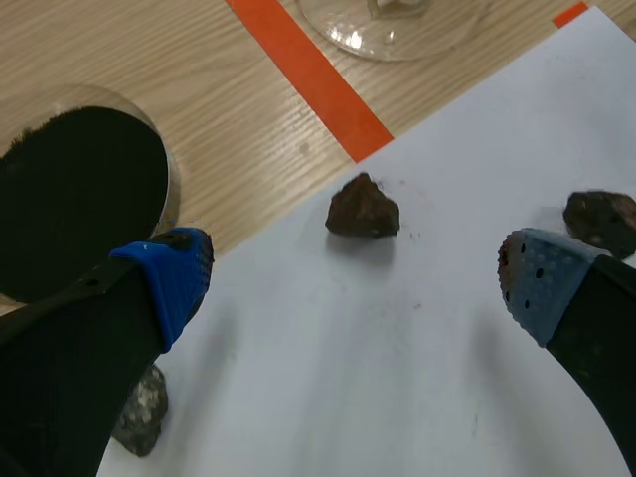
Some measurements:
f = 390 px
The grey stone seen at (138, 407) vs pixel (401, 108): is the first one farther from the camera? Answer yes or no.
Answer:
No
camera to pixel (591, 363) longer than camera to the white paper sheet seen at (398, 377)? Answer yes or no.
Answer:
No
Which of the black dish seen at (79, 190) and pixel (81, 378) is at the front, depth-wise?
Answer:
Pixel (81, 378) is closer.
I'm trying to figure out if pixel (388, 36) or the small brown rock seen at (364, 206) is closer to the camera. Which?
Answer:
The nearer one is the small brown rock seen at (364, 206).
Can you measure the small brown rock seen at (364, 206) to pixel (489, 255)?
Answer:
Looks like 5.5cm.
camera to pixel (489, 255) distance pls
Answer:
Around 14.8cm.
